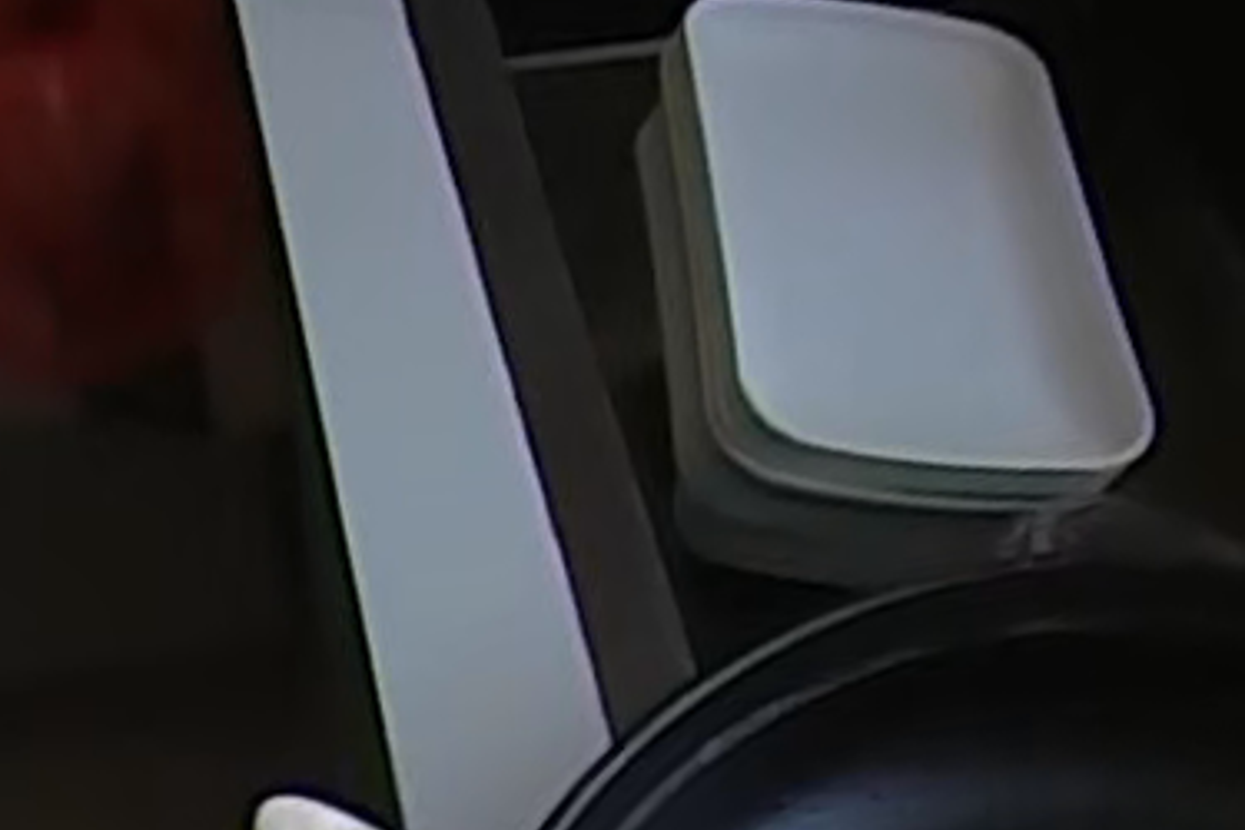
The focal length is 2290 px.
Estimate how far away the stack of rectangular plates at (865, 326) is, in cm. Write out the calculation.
Endpoints: (887, 6), (887, 586)
Physical span ≈ 21.2 cm
Span in the image = 586 - 6 = 580 px
Distance from the camera = focal length · physical span / span in the image = 2290 · 21.2 / 580 = 83.7 cm
